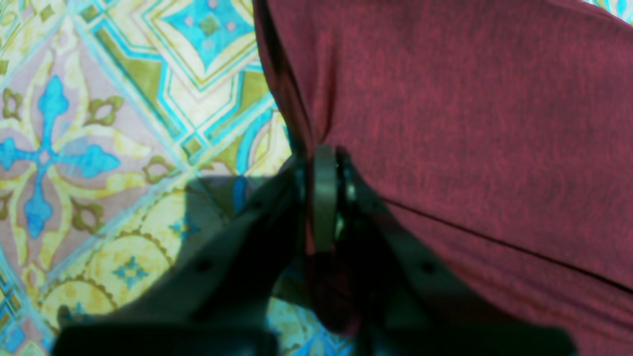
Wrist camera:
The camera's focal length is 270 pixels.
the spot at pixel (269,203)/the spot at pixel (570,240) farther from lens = spot at pixel (570,240)
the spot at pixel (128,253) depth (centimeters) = 11.7
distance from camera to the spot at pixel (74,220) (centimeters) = 11.7
